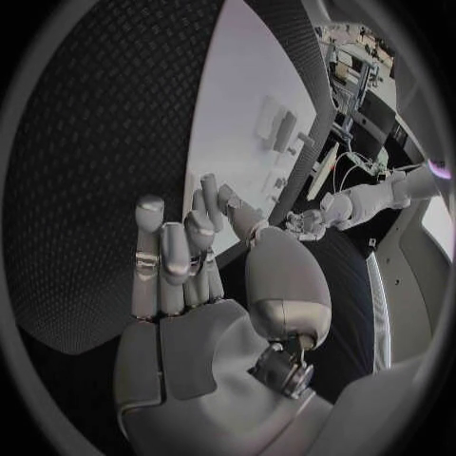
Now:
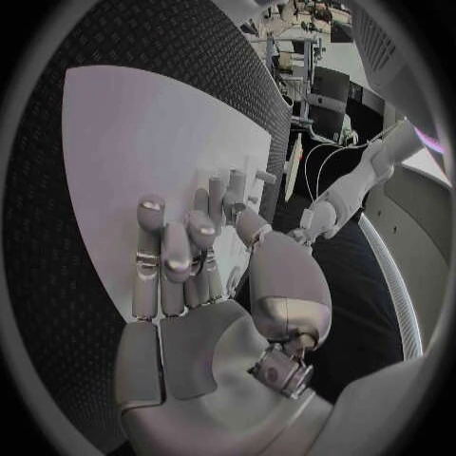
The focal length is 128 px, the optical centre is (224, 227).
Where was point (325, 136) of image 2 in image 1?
[360, 157]
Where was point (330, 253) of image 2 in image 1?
[334, 271]
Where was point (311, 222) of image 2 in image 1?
[330, 205]
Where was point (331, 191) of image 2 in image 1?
[353, 191]
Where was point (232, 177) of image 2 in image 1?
[290, 113]
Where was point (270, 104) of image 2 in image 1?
[320, 93]
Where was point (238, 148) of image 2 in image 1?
[294, 105]
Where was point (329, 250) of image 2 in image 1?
[334, 267]
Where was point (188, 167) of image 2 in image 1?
[268, 88]
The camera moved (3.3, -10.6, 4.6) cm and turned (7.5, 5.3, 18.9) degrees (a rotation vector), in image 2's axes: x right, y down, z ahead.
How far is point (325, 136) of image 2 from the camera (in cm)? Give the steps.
In image 1: (360, 157)
Lens distortion: too large to triangulate
Depth by eye ≈ 83.4 cm
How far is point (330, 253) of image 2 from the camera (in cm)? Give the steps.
In image 1: (334, 271)
Lens distortion: too large to triangulate
Depth by eye ≈ 121.0 cm
